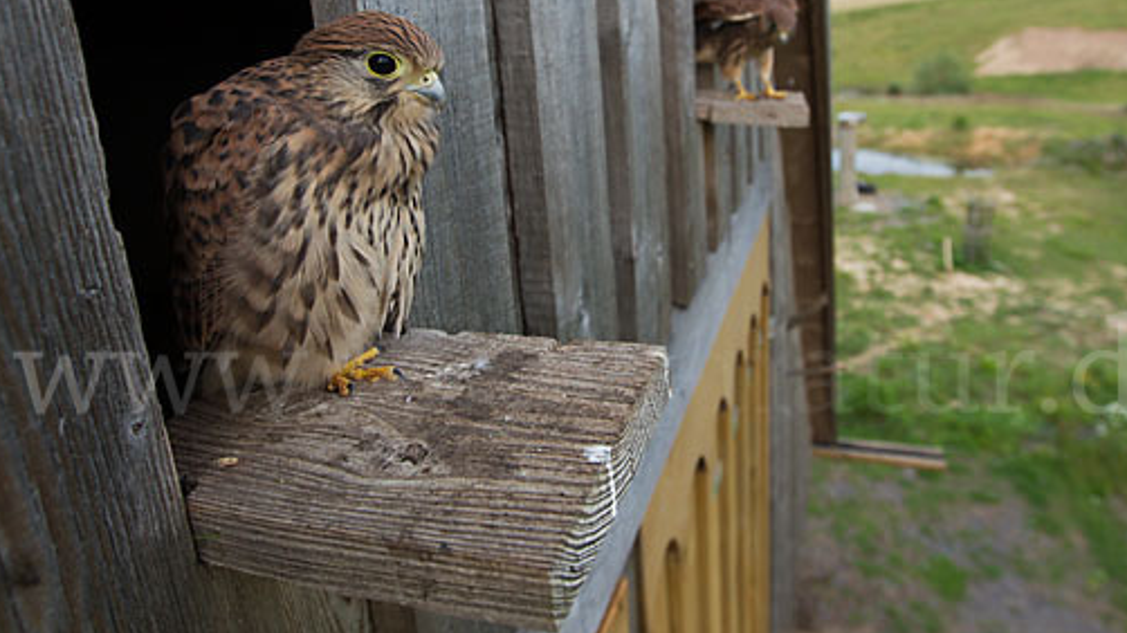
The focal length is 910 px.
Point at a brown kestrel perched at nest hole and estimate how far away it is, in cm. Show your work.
Position in the image: (304, 205)
Endpoints: (245, 380), (367, 12)
Size in pixels = sqrt((367 - 245)^2 + (380 - 12)^2) = 388 px
Actual size: about 18.1 cm
Depth = focal length * actual size / size in pixels = 910 * 18.1 / 388 = 42.5 cm
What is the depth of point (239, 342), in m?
0.419
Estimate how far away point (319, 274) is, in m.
0.426
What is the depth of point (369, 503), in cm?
34.9
